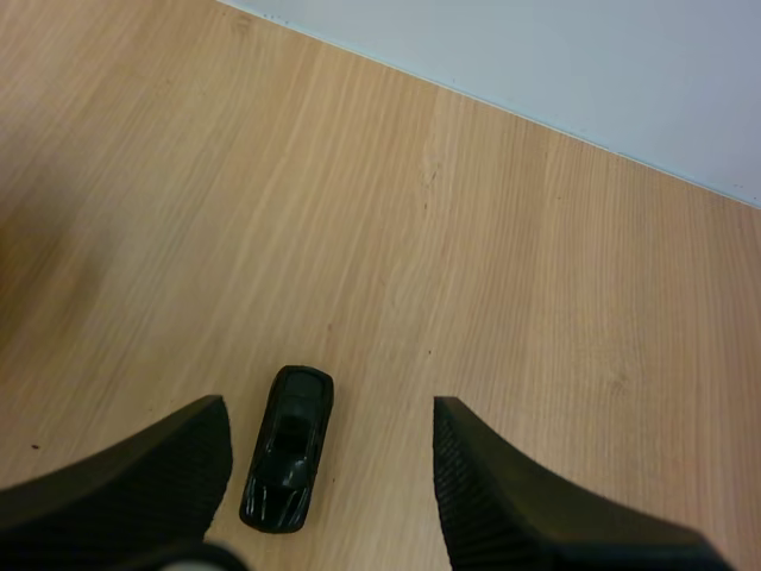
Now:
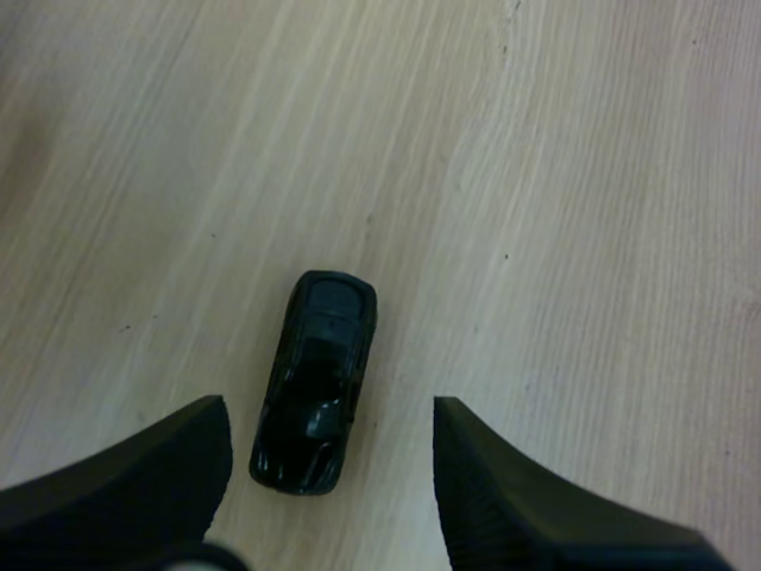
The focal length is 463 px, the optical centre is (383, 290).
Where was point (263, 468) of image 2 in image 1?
[250, 511]
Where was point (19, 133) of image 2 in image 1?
[82, 272]
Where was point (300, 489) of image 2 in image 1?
[277, 526]
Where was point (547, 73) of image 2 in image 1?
[456, 220]
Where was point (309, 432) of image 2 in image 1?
[285, 483]
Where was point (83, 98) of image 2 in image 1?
[128, 246]
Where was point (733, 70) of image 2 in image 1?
[587, 215]
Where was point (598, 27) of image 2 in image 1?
[491, 188]
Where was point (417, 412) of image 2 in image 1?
[366, 468]
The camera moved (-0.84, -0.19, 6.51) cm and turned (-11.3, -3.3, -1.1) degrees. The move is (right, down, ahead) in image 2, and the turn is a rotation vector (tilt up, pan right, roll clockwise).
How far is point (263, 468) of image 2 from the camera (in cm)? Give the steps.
In image 1: (250, 511)
Lens distortion: small
With the camera's turn undone = (250, 511) rotated by (11.3, 3.3, 1.1) degrees = (283, 403)
Parallax in y = 403 - 468 = -65 px
Pixels from centre = 403 - 290 = 113 px
Depth = (focal length * move down - pixels from centre * move ahead) / parallax = (463 * (-0.19) - 113 * 6.51) / (-65) = (-87.97 - 735.63) / (-65) = -823.6 / (-65) = 12.7 cm
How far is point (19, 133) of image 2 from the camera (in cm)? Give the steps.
In image 1: (82, 272)
Lens distortion: small
With the camera's turn undone = (82, 272) rotated by (11.3, 3.3, 1.1) degrees = (112, 175)
Parallax in x = 112 - 19 = 93 px
Pixels from centre = 112 - 383 = -271 px
Depth = (focal length * move right - pixels from centre * move ahead) / parallax = (463 * (-0.84) - (-271) * 6.51) / 93 = (-388.92 - (-1764.21)) / 93 = 1375.29 / 93 = 14.8 cm
